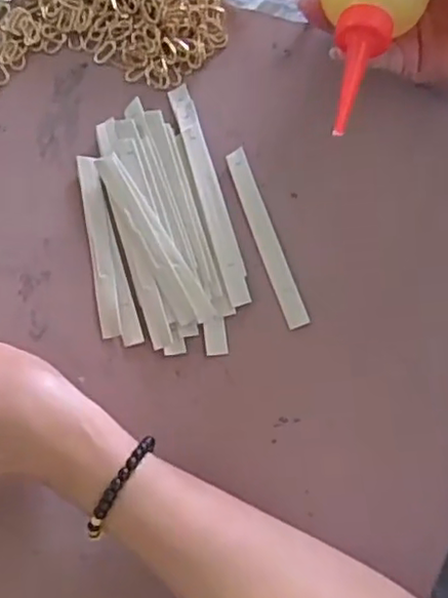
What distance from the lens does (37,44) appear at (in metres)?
0.42

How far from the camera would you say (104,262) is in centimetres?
40.0

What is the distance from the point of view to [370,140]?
0.41 m

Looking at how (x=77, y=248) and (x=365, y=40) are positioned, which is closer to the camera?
(x=365, y=40)

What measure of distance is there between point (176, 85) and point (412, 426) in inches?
9.98

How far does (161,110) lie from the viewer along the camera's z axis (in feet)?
1.35

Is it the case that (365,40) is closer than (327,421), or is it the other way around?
(365,40)

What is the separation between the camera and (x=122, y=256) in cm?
39.9

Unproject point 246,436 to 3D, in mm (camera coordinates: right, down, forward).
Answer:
(13, 78, 394)

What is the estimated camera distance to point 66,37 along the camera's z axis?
420 mm

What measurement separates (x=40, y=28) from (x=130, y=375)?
0.23 meters

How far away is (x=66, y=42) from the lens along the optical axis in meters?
0.42

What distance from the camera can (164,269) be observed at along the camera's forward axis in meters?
0.40

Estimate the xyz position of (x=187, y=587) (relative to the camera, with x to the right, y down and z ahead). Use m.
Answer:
(-0.017, 0.131, 0.320)

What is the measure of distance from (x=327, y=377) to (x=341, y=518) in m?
0.08

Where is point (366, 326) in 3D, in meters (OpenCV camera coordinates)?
(0.085, 0.015, 0.403)

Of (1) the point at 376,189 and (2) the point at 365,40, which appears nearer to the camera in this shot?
(2) the point at 365,40

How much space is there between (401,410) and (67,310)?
206mm

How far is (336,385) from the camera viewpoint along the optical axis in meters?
0.40

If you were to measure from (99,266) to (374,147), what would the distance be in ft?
0.61

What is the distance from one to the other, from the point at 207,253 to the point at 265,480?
13.4 centimetres
